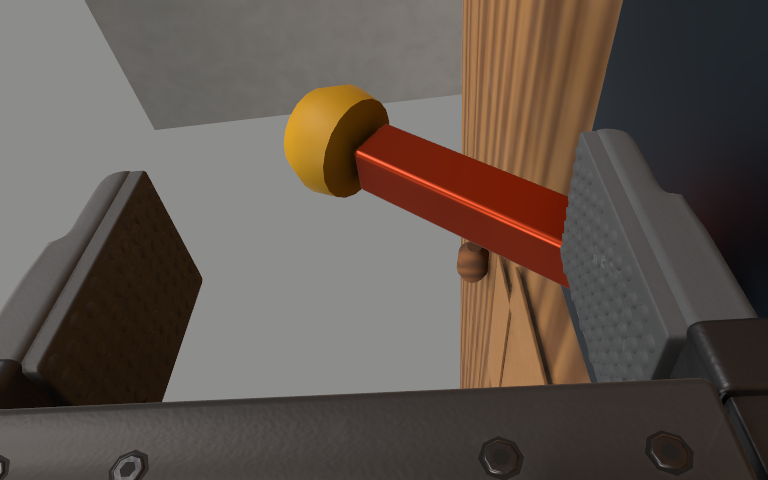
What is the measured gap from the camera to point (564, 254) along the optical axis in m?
0.13

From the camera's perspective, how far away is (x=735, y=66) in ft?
0.33

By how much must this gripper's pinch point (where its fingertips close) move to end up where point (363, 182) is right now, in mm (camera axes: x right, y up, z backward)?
(-3, 13, -53)

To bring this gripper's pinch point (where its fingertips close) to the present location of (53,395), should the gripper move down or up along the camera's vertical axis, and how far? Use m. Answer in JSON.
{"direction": "down", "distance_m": 0.032}

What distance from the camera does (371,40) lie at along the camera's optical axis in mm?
7065

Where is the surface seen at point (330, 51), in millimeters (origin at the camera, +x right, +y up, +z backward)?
(-703, 2477, -7158)

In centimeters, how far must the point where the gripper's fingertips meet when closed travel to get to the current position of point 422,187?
3.8

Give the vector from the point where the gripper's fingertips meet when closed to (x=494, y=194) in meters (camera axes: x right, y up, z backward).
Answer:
(0.036, 0.007, -0.026)

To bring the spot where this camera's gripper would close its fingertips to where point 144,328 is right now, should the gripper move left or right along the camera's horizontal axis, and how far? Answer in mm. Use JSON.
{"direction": "left", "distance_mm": 47}

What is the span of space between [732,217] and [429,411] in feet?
0.26

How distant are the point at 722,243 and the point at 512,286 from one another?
29.0 cm

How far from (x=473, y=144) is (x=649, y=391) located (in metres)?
0.53

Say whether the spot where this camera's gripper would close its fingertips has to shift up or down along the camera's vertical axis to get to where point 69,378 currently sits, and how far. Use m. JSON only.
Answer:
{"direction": "down", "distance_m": 0.029}

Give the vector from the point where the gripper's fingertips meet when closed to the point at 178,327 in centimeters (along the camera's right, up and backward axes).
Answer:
(-4.5, -2.7, 0.0)

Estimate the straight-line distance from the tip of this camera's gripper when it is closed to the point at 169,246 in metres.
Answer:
0.05

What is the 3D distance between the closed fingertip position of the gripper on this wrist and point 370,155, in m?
0.05

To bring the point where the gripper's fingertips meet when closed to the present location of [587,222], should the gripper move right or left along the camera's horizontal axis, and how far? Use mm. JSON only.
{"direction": "right", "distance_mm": 46}

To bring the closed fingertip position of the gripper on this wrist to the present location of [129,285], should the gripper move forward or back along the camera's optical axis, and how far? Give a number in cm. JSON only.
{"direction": "back", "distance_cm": 1.9}

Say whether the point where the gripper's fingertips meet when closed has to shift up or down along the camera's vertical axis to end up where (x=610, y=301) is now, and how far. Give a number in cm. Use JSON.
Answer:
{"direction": "down", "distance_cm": 1.7}

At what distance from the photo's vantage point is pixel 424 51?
7.22m
